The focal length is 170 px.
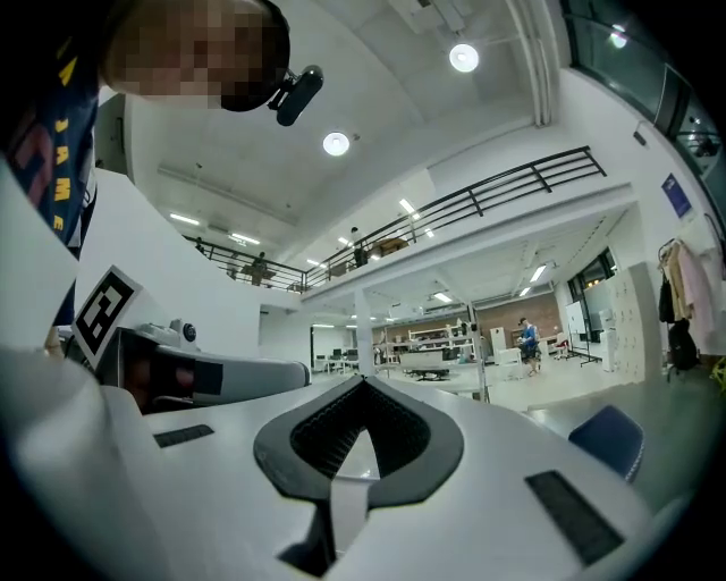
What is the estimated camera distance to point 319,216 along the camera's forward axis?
521.5cm

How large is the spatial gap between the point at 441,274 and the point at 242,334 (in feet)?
13.39

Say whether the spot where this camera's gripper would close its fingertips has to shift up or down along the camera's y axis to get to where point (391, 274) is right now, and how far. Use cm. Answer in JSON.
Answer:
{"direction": "up", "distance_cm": 44.9}

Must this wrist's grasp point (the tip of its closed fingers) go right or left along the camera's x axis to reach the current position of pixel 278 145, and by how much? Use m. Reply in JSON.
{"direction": "left", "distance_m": 2.170}

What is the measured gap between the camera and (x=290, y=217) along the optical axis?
572.5 centimetres

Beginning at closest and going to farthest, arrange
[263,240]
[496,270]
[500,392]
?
[500,392] → [496,270] → [263,240]

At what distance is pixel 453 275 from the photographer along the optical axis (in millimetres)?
3866

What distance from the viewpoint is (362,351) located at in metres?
3.33

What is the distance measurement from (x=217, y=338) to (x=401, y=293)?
4392mm

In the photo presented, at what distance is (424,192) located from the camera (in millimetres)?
4740

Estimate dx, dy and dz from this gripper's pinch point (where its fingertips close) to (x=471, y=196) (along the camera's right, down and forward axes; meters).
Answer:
(1.975, -1.845, 2.467)

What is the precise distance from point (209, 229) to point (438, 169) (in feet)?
25.90

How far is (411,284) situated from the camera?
434.6 centimetres

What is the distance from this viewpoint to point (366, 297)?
368.1cm

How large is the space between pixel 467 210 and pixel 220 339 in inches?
180.21

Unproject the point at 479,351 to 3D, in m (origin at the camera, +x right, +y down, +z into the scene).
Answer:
(1.624, 0.789, 2.075)

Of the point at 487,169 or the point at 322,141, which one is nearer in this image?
the point at 487,169

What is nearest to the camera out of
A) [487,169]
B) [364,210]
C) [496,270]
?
[487,169]

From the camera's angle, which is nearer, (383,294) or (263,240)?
(383,294)

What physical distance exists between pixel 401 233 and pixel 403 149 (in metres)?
2.20

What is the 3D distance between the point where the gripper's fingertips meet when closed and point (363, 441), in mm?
809

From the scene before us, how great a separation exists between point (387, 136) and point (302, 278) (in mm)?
4877

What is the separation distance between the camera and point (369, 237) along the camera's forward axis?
396.1 cm

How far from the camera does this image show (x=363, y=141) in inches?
136.78

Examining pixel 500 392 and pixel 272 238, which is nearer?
pixel 500 392

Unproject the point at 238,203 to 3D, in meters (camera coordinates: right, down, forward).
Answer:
(-4.192, -3.076, 4.617)

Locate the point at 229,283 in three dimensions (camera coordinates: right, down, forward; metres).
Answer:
(-2.176, -0.194, 2.375)
